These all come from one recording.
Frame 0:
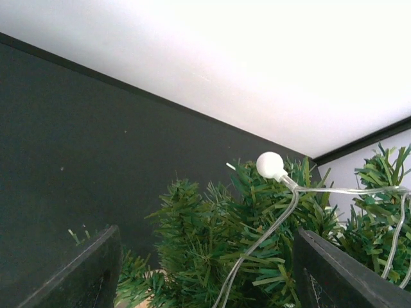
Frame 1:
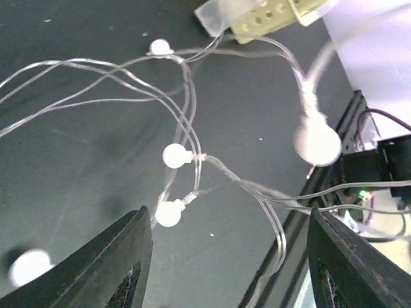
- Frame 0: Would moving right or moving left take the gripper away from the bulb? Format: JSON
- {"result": "left"}
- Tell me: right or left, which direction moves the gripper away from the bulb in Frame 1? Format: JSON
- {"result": "right"}
